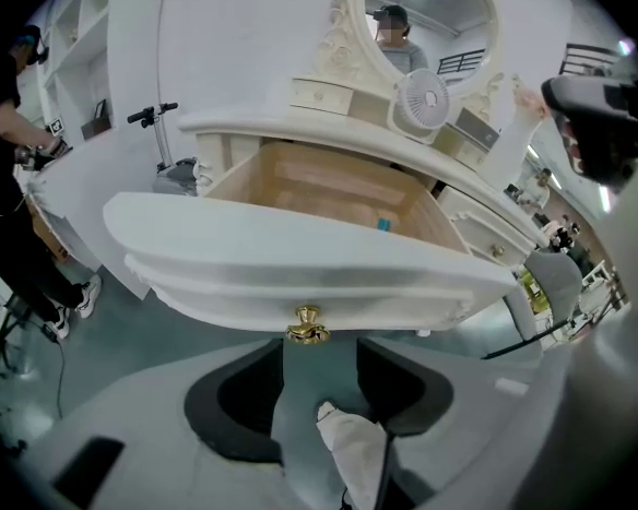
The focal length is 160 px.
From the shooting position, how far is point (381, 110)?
0.375 meters

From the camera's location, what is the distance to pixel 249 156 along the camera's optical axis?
22.0 cm

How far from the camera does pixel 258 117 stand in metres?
0.192

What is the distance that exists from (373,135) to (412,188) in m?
0.142

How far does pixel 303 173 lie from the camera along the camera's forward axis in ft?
0.977

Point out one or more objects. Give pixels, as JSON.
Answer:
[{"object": "gold knob", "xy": [306, 324]}]

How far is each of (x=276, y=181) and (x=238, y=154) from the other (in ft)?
0.305

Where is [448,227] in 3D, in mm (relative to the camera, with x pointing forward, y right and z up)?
(197, 183, 40)

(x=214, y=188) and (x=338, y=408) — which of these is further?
(x=338, y=408)

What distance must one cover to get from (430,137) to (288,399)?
3.213ft

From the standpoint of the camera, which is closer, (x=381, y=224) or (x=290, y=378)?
(x=381, y=224)

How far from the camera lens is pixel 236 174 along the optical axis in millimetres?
194

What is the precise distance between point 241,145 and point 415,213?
35.1 cm

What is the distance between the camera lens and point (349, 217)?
0.298m

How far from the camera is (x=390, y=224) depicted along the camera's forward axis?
0.311 m

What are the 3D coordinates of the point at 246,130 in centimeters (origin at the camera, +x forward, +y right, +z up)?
(20.0, -10.7, 18.4)

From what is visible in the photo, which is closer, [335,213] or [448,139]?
[335,213]

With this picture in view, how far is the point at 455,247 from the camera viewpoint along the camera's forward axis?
0.584ft
